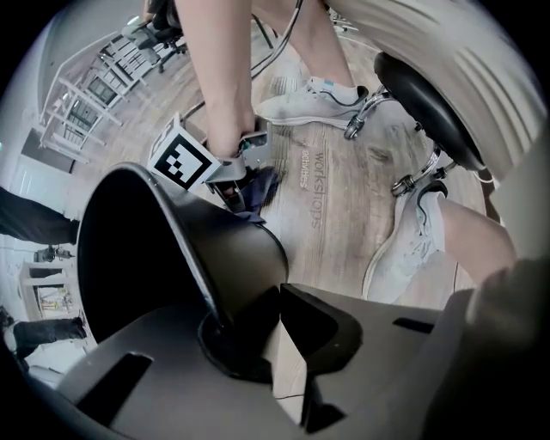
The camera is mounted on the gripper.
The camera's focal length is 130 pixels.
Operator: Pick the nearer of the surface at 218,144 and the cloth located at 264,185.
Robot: The surface at 218,144
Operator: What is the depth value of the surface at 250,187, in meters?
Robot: Approx. 0.249 m
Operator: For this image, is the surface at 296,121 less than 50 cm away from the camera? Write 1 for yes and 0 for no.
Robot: 1
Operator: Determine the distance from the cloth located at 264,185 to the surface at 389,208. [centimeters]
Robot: Approx. 32.1 cm
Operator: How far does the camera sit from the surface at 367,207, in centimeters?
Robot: Approx. 28.1 cm
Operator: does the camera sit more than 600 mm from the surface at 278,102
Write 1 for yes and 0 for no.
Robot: 0
